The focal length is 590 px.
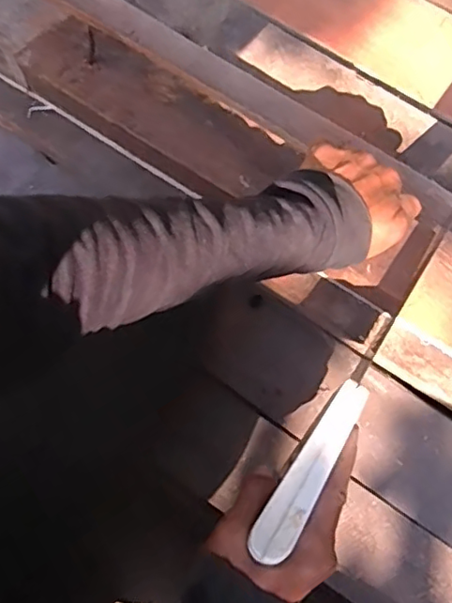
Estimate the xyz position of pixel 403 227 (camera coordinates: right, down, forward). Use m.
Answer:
(0.144, -0.059, 0.453)

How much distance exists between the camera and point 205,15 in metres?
0.64

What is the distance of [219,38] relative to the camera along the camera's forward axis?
638mm

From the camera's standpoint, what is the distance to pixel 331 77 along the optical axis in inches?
23.82

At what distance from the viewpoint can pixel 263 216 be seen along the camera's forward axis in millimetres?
394

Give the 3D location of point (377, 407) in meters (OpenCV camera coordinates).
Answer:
(0.154, 0.104, 0.570)

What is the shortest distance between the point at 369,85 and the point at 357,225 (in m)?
0.23

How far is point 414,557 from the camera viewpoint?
1.907 feet

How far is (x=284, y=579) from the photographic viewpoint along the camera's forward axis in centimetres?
36.8

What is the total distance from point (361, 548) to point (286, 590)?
0.835 feet

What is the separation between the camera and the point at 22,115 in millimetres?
576

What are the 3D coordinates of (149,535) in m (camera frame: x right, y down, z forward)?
(-0.082, 0.269, 0.697)

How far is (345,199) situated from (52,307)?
23.8cm

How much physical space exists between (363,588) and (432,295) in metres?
0.31

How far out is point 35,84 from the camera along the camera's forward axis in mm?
525

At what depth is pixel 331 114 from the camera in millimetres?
612
